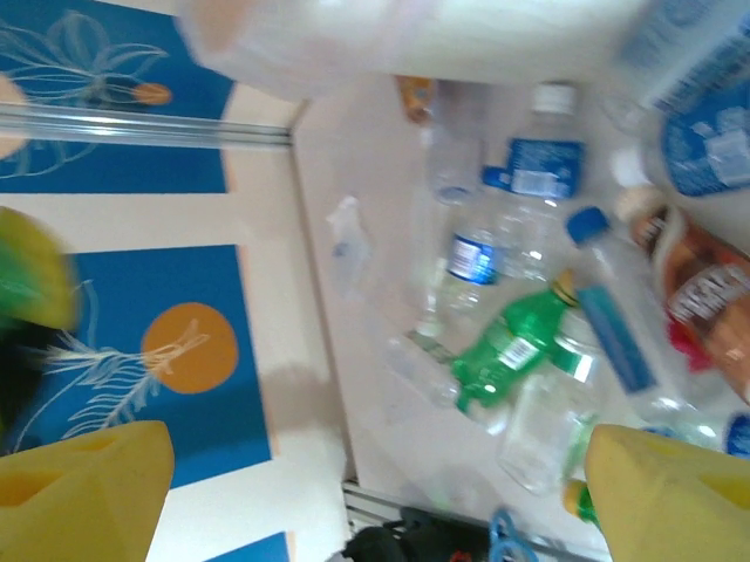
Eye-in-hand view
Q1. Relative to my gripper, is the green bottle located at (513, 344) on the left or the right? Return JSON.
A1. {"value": "right"}

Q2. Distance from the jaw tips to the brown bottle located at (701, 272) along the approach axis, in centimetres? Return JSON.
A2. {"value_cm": 18.6}

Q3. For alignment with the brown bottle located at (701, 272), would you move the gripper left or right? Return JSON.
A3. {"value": "right"}

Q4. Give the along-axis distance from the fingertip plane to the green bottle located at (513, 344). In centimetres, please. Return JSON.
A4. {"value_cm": 27.4}

